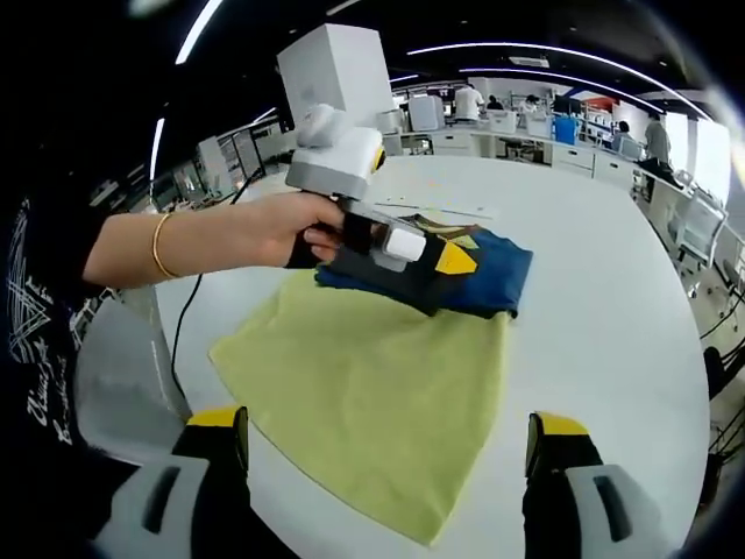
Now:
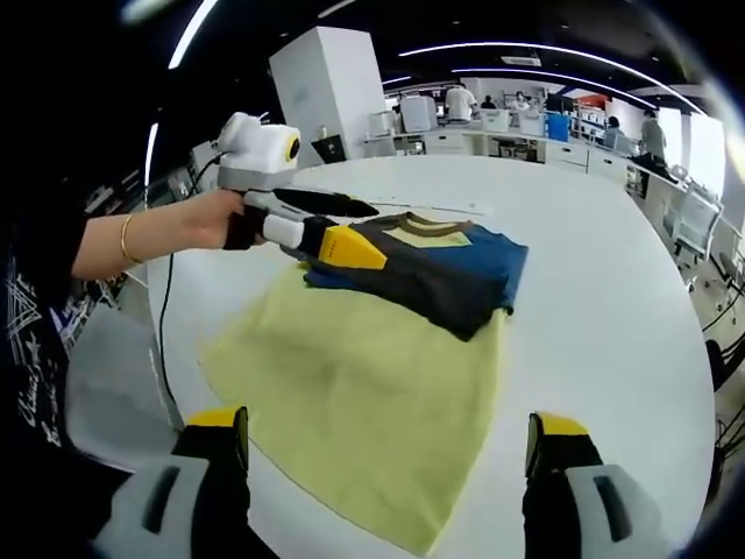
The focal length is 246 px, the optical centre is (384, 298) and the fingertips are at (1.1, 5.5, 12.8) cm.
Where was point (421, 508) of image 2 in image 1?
[427, 501]
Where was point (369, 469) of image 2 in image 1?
[378, 464]
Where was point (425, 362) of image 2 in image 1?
[432, 362]
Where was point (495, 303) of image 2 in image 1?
[500, 306]
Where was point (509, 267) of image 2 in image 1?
[514, 271]
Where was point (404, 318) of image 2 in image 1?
[412, 318]
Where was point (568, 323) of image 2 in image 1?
[569, 327]
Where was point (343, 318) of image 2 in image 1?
[354, 317]
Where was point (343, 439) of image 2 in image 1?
[354, 434]
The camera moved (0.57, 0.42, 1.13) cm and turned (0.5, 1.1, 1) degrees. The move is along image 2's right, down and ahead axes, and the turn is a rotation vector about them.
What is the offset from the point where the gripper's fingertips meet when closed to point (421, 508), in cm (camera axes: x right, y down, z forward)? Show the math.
In image 1: (427, 501)
Lens distortion: too large to triangulate
Depth by eye: about 12.6 cm
Right of the camera: about 2.6 cm
Down from the camera: about 14.8 cm
Offset = (right, down, depth) - fingertips = (2.6, 14.8, 12.6) - (1.1, 5.5, 12.8) = (1.5, 9.3, -0.2) cm
Between the fingers? no
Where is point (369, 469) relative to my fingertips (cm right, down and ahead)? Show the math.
In image 1: (378, 464)
Lens distortion: too large to triangulate
Depth by eye: about 15.6 cm
Right of the camera: about -1.2 cm
Down from the camera: about 13.2 cm
Offset = (right, down, depth) - fingertips = (-1.2, 13.2, 15.6) - (1.1, 5.5, 12.8) = (-2.3, 7.7, 2.8) cm
Between the fingers? no
